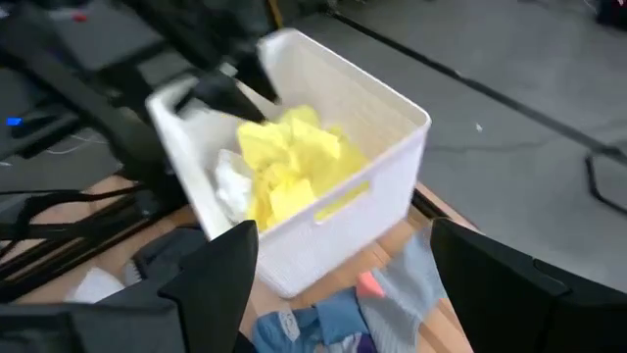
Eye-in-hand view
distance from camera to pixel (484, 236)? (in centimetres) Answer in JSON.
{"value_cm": 8.9}
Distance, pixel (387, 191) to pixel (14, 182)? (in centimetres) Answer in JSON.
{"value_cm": 293.0}
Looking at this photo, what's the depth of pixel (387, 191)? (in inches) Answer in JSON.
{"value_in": 17.1}
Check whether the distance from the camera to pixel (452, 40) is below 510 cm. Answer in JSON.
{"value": true}
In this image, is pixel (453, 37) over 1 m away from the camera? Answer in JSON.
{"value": true}
